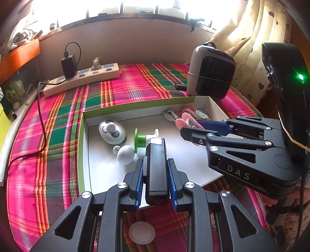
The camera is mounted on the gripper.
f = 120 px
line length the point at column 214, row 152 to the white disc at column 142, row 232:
10cm.
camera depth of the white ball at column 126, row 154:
14cm.
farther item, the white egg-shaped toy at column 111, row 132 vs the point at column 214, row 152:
The white egg-shaped toy at column 111, row 132.
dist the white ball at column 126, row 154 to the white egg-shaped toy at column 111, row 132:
4cm.
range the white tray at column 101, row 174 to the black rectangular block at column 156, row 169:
8cm.
